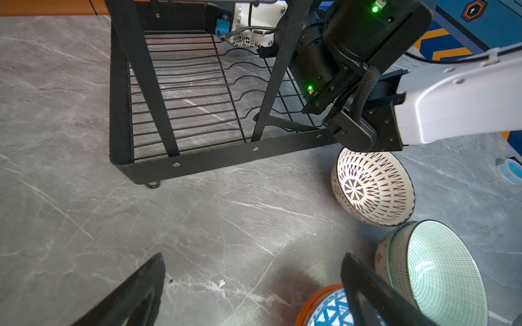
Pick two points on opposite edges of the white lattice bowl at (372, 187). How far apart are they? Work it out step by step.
True span ~ 11.9 cm
Edges: (331, 184), (414, 191)
Span in pixels = sqrt((414 - 331)**2 + (191 - 184)**2) = 83 px
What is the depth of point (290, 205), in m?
0.27
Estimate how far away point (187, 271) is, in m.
0.21
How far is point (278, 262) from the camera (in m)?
0.24
